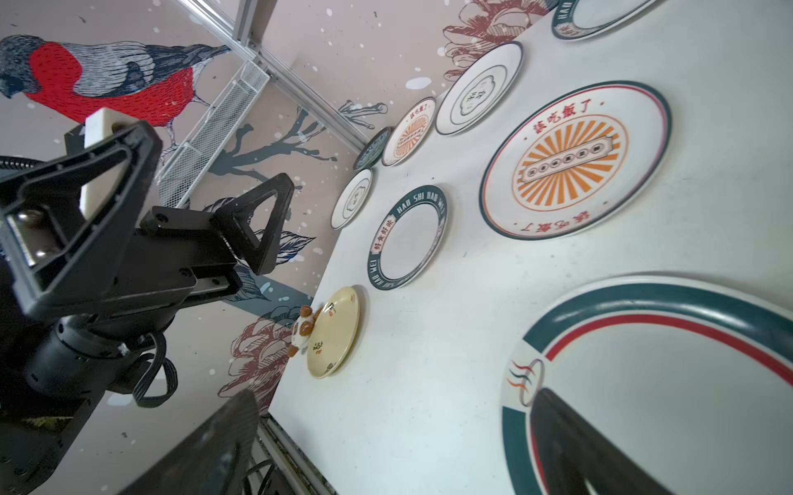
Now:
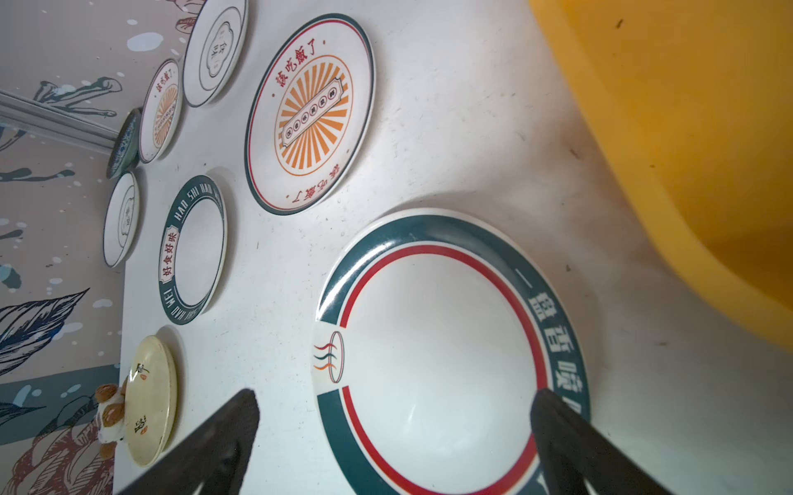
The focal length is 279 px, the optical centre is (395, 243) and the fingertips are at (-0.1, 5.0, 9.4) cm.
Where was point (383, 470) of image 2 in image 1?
out of view
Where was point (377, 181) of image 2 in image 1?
[632, 240]
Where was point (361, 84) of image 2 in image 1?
[643, 146]
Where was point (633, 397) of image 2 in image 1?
out of view
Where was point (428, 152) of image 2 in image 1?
[723, 231]
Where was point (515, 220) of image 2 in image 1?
out of view
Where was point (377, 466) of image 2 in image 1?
out of view
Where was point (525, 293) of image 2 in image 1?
out of view
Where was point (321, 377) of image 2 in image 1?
[511, 393]
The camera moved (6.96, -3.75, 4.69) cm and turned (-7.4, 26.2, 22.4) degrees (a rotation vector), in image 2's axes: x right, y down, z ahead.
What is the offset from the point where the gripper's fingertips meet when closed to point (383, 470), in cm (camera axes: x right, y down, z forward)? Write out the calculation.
Match in image 1: out of view, so can't triangulate
Depth by eye ≈ 18.1 cm
Right of the camera ≈ -0.7 cm
Down from the camera ≈ 13.9 cm
From the fingertips = (right, down, depth) - fingertips = (-0.7, 13.9, 18.1) - (-0.1, 5.0, 9.4) = (-0.6, 8.9, 8.7) cm
Would the fingertips close on that exact spot? no
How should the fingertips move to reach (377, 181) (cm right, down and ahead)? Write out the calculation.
Match in image 1: (632, 240)
Lens distortion: small
Without the rotation = (632, 240) rotated by (7.4, -26.2, -22.4) degrees = (450, 157)
Disparity in x = 450 - 377 = 73 px
Pixels from centre = 450 - 395 = 55 px
Depth = (focal length * move right - pixels from centre * move ahead) / disparity = (279 * 6.96 - 55 * 4.69) / 73 = (1941.84 - 257.95) / 73 = 1683.89 / 73 = 23.1 cm
Right of the camera ≈ -1.5 cm
Down from the camera ≈ -4.8 cm
From the fingertips = (right, down, depth) - fingertips = (-1.5, -4.8, 23.1) - (-0.1, 5.0, 9.4) = (-1.4, -9.8, 13.7) cm
Would the fingertips close on that exact spot? no
